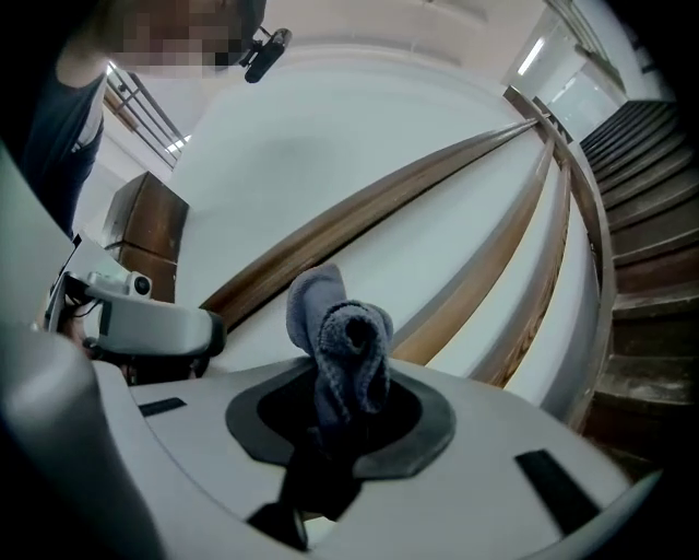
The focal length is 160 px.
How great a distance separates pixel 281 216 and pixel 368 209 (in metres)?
0.181

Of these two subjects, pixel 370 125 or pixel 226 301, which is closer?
pixel 226 301

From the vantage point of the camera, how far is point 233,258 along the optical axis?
0.913 ft

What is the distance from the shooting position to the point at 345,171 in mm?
326

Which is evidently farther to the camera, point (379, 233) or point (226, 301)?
point (379, 233)

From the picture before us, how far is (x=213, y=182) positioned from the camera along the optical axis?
309mm

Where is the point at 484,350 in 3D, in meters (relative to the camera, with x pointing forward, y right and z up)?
(0.235, 0.242, -0.131)

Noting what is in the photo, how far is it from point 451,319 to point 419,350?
6.4 cm

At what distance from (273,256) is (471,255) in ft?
1.261

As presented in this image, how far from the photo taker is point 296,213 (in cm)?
29.9

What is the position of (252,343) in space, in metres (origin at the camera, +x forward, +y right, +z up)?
(0.238, -0.160, -0.109)

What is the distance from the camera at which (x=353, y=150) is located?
1.116 ft

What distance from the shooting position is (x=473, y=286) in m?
0.219

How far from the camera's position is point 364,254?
0.298 m

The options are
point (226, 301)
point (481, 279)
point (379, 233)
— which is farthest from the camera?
point (379, 233)

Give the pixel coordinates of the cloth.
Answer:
(339,339)

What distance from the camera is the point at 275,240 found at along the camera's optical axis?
0.943 ft

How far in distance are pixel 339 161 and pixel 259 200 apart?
0.646 feet
